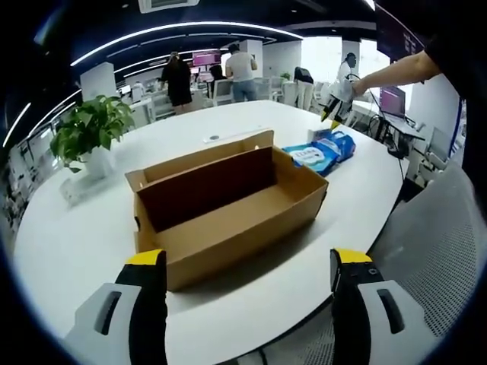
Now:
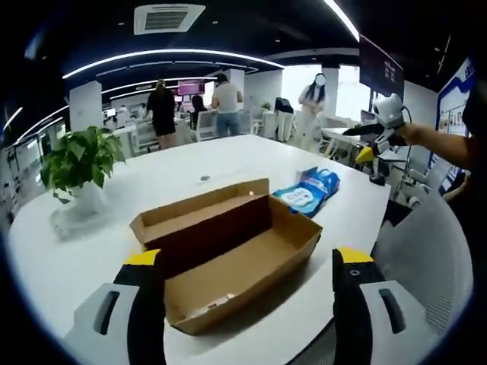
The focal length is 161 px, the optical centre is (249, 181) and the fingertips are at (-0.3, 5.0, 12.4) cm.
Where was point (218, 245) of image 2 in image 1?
[218, 198]
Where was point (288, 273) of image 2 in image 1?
[289, 231]
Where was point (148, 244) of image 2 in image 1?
[142, 191]
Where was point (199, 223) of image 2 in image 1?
[195, 170]
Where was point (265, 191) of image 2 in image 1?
[269, 142]
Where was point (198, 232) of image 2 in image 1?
[195, 181]
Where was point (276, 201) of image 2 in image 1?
[280, 153]
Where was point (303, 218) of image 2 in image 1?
[307, 171]
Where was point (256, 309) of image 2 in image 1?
[250, 269]
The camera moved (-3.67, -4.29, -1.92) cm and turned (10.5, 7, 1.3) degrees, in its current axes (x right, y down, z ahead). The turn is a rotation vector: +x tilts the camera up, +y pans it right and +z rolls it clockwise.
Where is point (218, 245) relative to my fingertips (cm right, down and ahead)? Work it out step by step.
In image 1: (218, 198)
Lens distortion: small
Corrected for the turn = (218, 198) rotated by (-10.5, -7, -1.3) degrees = (196, 231)
Parallax in x = 196 - 218 = -22 px
Pixels from centre = 196 - 249 = -53 px
Depth = (focal length * move right - pixels from centre * move ahead) / parallax = (161 * (-3.67) - (-53) * (-1.92)) / (-22) = (-590.87 - 101.76) / (-22) = -692.63 / (-22) = 31.5 cm
Right of the camera ≈ -6.5 cm
Down from the camera ≈ 13.6 cm
Offset = (right, down, depth) - fingertips = (-6.5, 13.6, 31.5) - (-0.3, 5.0, 12.4) = (-6.2, 8.6, 19.1) cm
Is that point where the fingertips would close? no
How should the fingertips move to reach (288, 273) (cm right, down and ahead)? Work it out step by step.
In image 1: (289, 231)
Lens distortion: too large to triangulate
Depth ≈ 25.0 cm
Right of the camera ≈ 7.1 cm
Down from the camera ≈ 16.6 cm
Offset = (right, down, depth) - fingertips = (7.1, 16.6, 25.0) - (-0.3, 5.0, 12.4) = (7.4, 11.6, 12.6) cm
Is that point where the fingertips would close? no
